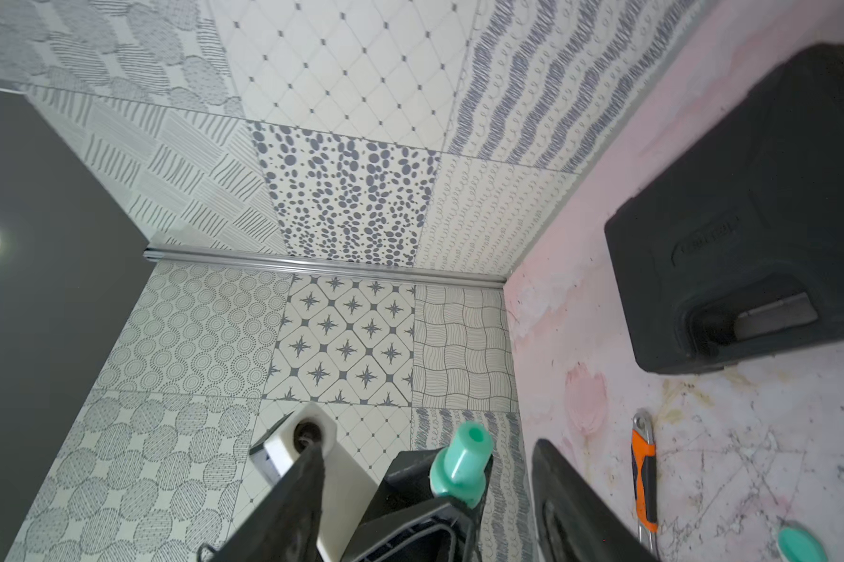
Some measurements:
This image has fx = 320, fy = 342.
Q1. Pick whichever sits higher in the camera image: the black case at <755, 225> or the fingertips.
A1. the black case at <755, 225>

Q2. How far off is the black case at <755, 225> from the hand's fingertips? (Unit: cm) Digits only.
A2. 31.4

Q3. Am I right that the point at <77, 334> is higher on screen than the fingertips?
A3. yes

